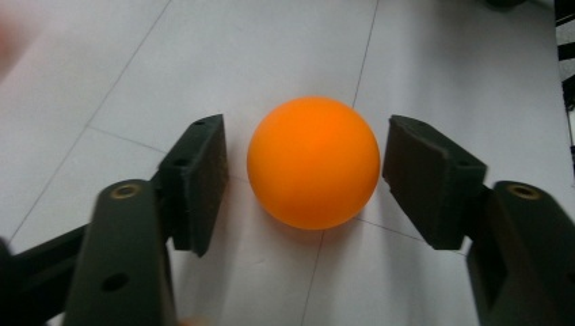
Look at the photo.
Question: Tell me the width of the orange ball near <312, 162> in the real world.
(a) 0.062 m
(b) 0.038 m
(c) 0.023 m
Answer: b

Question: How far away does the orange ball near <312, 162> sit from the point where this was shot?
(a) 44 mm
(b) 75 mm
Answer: b

